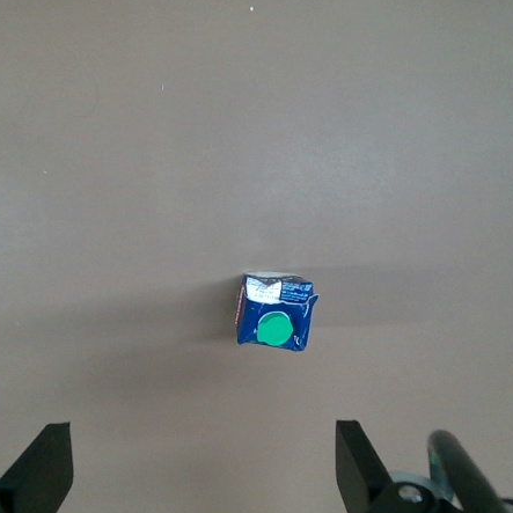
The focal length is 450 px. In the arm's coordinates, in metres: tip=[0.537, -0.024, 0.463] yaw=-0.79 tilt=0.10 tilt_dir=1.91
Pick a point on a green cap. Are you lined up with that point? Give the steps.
Green cap: pixel (275, 327)
Where the gripper would land: (244, 307)
Error right in the picture ≈ 0.029 m
Error up in the picture ≈ -0.019 m
Picture right, in the arm's axes = (cos(yaw), sin(yaw)) = (cos(-0.79), sin(-0.79)) = (0.704, -0.710)
Picture up, in the arm's axes = (-sin(yaw), cos(yaw)) = (0.710, 0.704)
Move = error right * picture right + error up * picture up = 0.029 * (0.704, -0.710) + (-0.019) * (0.710, 0.704) = (0.007, -0.034) m
Goal = tip + move = (0.537, -0.024) + (0.007, -0.034) = (0.544, -0.058) m
Distance to move = sqrt(0.007^2 + (-0.034)^2) = 0.035 m
Lined up (within 0.02 m)? 0.035 >= 0.02, so no
